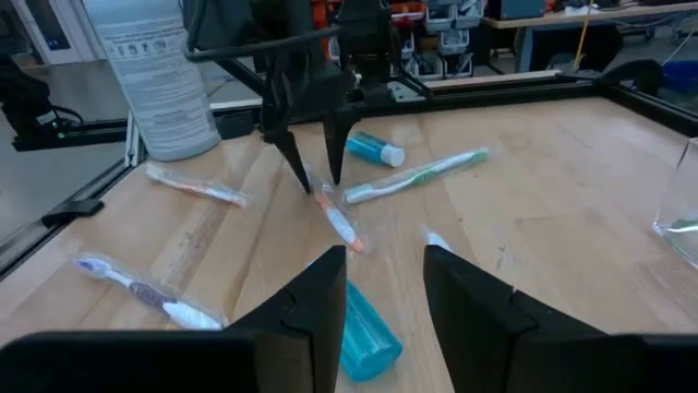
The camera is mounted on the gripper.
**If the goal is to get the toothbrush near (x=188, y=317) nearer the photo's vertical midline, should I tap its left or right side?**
Left

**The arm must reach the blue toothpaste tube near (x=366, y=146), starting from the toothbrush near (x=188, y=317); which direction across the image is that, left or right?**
Right

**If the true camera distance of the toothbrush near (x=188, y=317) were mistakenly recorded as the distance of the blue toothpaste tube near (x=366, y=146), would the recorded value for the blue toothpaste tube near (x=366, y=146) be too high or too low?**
Too low

